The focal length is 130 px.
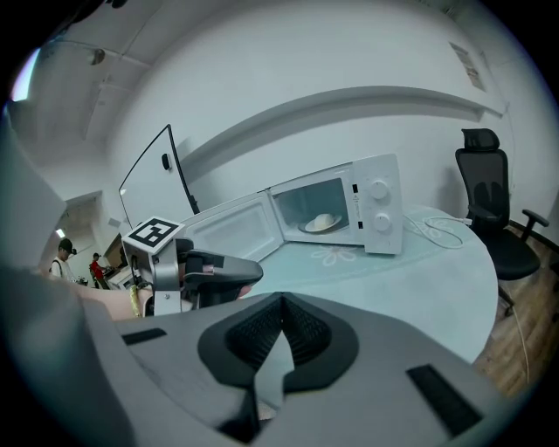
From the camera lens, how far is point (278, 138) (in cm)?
82.7

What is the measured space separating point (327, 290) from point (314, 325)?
25.0 centimetres

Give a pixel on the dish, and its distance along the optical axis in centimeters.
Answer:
(311, 227), 48.8 centimeters

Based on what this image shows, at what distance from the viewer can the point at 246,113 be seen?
2.207 feet

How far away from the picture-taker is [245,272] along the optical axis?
163 mm

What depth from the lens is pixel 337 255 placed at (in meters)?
0.385

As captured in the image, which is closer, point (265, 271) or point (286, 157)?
point (265, 271)

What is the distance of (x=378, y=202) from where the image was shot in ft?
0.825

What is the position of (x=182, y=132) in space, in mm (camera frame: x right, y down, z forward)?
(-781, -743, 782)

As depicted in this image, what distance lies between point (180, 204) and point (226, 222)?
0.680 meters

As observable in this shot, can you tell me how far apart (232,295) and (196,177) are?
4.039 ft

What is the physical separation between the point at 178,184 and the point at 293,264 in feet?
3.011

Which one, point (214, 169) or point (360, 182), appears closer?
point (360, 182)

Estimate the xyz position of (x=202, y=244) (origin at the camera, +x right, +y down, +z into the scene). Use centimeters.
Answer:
(-24.0, 6.2, 36.8)

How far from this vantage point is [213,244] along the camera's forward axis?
394 millimetres

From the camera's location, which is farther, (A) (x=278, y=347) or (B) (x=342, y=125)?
(B) (x=342, y=125)

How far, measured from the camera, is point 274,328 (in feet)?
0.284

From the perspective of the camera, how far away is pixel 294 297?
0.304 ft
